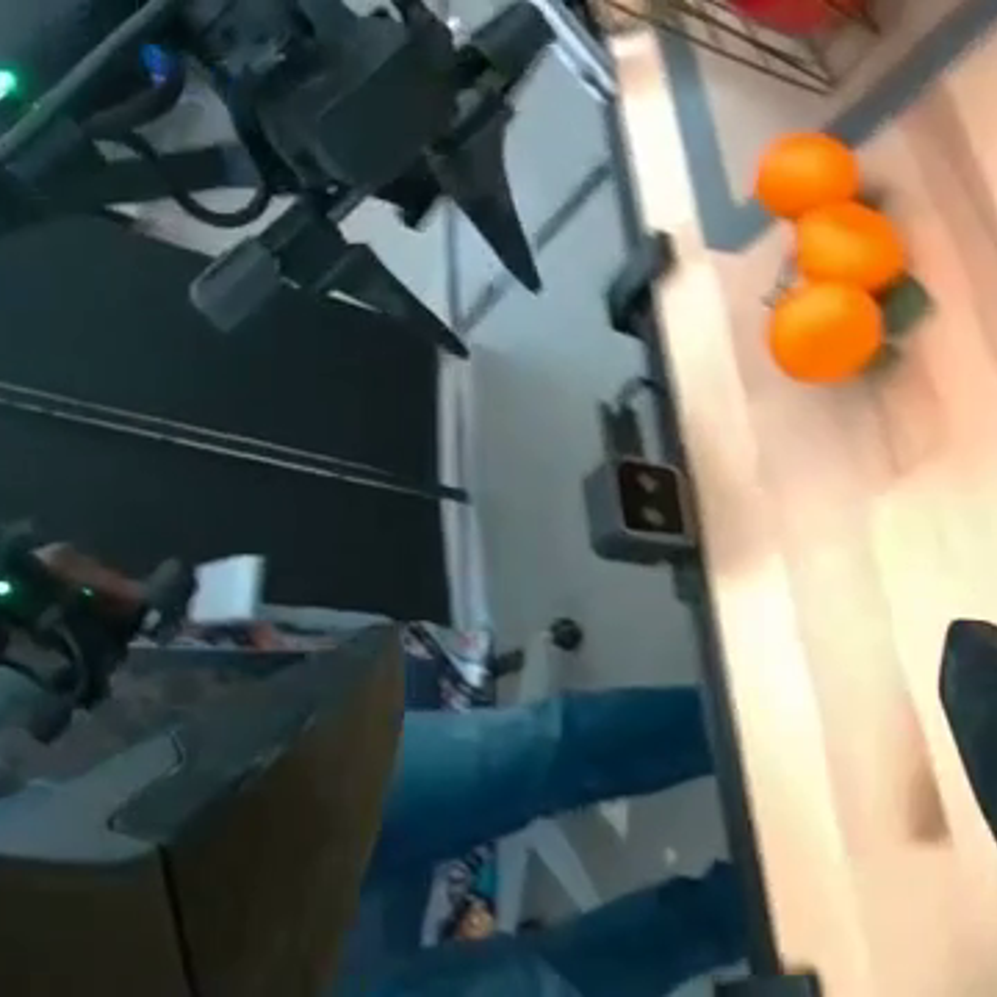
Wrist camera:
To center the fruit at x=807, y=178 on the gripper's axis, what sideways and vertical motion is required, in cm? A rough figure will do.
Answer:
Right 8 cm, then up 5 cm.
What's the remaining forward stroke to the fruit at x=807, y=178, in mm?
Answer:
296 mm.
